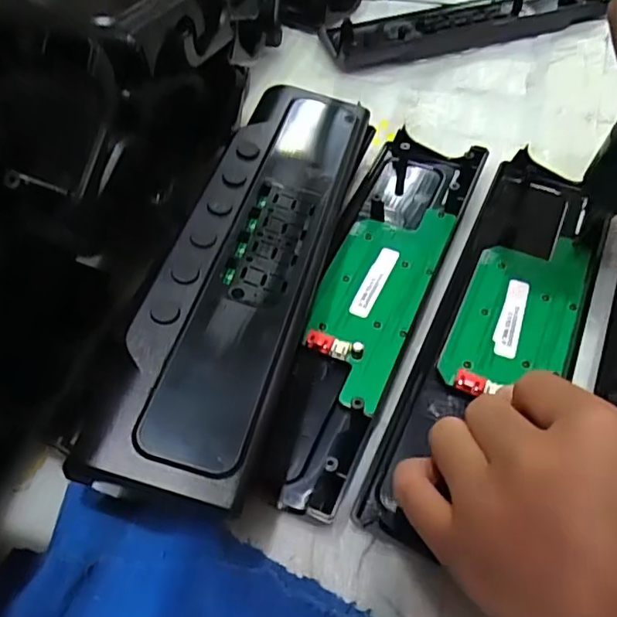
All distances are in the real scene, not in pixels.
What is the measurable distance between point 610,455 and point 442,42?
374 millimetres

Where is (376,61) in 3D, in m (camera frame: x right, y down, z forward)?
(0.053, -0.192, 0.436)

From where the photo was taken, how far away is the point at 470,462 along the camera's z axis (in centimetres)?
18.9

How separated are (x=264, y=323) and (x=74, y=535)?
0.116 m

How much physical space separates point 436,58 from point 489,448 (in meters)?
0.348

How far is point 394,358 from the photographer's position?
27.9cm

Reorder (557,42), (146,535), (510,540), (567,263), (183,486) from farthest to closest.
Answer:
(557,42)
(567,263)
(146,535)
(183,486)
(510,540)

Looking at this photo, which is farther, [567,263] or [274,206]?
[567,263]

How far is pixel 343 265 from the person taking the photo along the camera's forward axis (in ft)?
1.014

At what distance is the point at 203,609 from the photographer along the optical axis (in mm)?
214

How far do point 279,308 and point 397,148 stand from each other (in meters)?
0.183

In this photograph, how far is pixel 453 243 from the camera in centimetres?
31.4

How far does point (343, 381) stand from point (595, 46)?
35.1 cm

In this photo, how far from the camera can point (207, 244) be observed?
0.255 m

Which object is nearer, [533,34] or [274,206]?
[274,206]

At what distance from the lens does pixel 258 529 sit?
0.782 ft

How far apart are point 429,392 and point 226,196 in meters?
0.136

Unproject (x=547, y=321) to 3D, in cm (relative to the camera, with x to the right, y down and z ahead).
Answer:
(12.1, 0.6, 28.4)

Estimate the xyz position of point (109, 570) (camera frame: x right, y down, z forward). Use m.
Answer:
(-0.079, 0.104, 0.224)

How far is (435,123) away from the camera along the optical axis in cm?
39.9

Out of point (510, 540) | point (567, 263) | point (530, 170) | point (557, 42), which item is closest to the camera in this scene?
point (510, 540)

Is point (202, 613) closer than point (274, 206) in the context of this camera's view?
Yes

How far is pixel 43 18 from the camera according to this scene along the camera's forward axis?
0.224 meters
